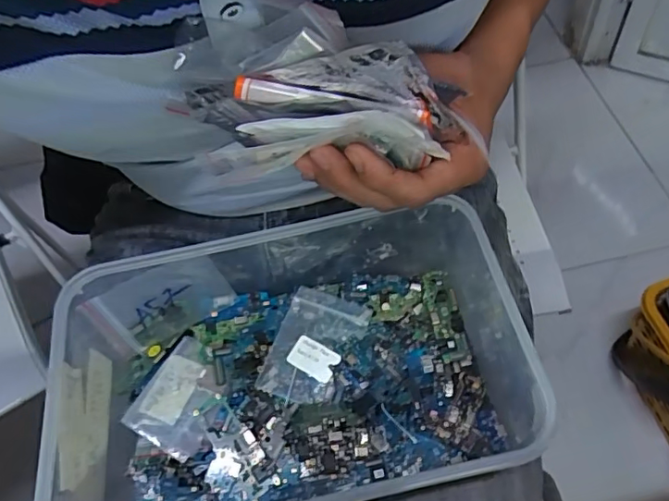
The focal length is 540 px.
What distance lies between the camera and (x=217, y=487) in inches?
12.47

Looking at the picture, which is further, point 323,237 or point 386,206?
point 323,237

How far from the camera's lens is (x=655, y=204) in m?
1.076

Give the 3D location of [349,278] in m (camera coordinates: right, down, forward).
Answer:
(0.011, 0.020, 0.380)

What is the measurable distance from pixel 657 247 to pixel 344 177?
0.988m

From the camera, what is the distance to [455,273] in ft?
1.254

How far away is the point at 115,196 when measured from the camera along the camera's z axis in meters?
0.489

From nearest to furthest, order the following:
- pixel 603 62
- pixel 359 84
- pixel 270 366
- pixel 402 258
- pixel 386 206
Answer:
pixel 359 84, pixel 386 206, pixel 270 366, pixel 402 258, pixel 603 62

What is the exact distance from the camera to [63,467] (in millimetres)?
282

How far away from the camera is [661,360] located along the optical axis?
0.747 metres

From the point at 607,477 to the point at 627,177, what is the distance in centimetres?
61.7

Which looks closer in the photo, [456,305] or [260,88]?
[260,88]

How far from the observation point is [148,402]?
13.09 inches

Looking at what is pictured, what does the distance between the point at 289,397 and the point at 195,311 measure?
85mm

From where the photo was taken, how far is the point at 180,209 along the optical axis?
0.435 meters

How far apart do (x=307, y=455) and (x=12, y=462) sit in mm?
854

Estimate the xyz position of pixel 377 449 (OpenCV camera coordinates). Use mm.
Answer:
(26, 119, 322)

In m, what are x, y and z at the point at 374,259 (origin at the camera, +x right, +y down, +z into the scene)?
(0.029, 0.006, 0.385)

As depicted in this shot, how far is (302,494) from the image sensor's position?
309 millimetres

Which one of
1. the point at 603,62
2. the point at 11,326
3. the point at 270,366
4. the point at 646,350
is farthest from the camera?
the point at 603,62

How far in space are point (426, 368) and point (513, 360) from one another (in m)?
0.059

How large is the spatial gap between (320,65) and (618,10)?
1.188m
